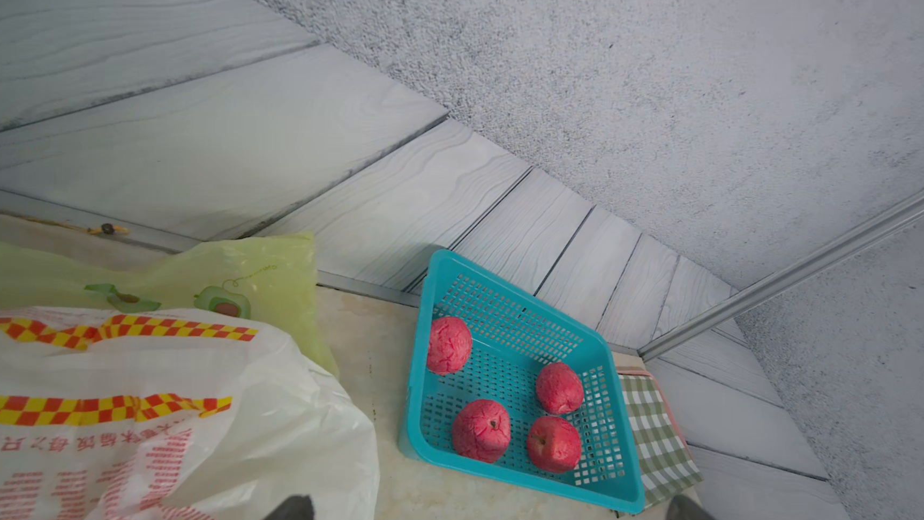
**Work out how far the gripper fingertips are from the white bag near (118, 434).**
23.9 centimetres

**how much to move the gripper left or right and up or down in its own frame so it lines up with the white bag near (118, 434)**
20.9 centimetres to the left, then 7.2 centimetres down

